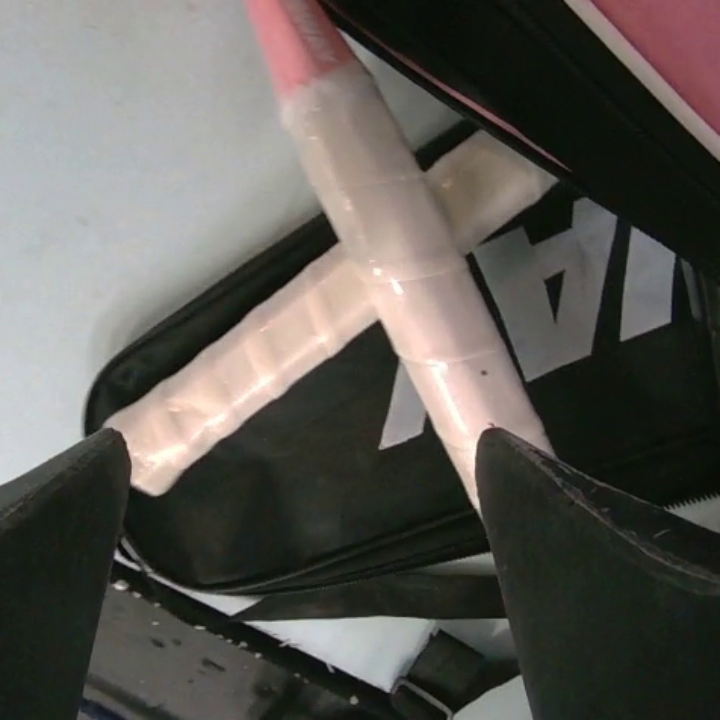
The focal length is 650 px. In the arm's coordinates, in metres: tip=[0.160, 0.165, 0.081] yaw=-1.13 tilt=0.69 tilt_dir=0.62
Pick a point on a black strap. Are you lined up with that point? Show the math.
Black strap: pixel (450, 676)
Spot straight below the gripper: (332, 376)
Offset right in the image ≈ 0.042 m
Offset up in the image ≈ -0.114 m
Image right, in the arm's axes = (cos(yaw), sin(yaw)) = (cos(-1.13), sin(-1.13)) = (0.427, -0.904)
Image up, in the arm's axes = (-sin(yaw), cos(yaw)) = (0.904, 0.427)
Move = offset right × image right + offset up × image up = 0.042 × (0.427, -0.904) + (-0.114) × (0.904, 0.427) = (-0.085, -0.087) m
Goal = tip + move = (0.160, 0.165) + (-0.085, -0.087) = (0.075, 0.078) m
Distance to move = √((-0.085)² + (-0.087)²) = 0.122 m
Lined up (within 0.02 m)? 0.122 ≥ 0.02, so no
